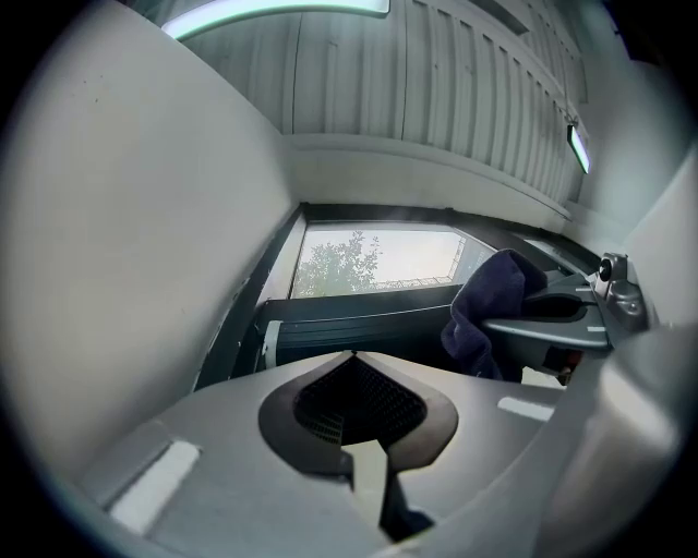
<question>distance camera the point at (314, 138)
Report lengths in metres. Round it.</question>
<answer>The camera is 0.74 metres from the point at (314, 138).</answer>
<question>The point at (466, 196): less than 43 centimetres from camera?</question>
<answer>no</answer>
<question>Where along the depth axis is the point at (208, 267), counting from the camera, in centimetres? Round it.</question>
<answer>I'd say 14 centimetres.</answer>
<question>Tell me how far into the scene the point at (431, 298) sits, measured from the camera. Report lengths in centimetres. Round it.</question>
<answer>The camera is 21 centimetres from the point at (431, 298).</answer>
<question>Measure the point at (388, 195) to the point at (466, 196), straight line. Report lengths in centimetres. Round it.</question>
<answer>My estimate is 62 centimetres.</answer>
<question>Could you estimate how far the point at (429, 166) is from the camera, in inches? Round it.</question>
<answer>It's about 33 inches away.</answer>
